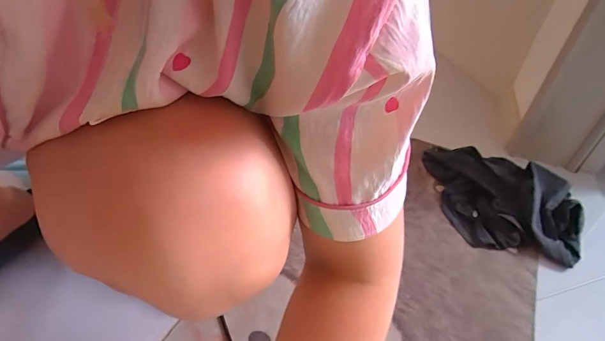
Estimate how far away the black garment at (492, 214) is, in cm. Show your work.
Endpoints: (426, 169), (581, 204)
Actual size ≈ 28.7 cm
Size in pixels = √((581 - 426)² + (204 - 169)²) = 159 px
Focal length ≈ 360 px
Distance from the camera = focal length · actual size / size in pixels = 360 · 28.7 / 159 = 65.0 cm
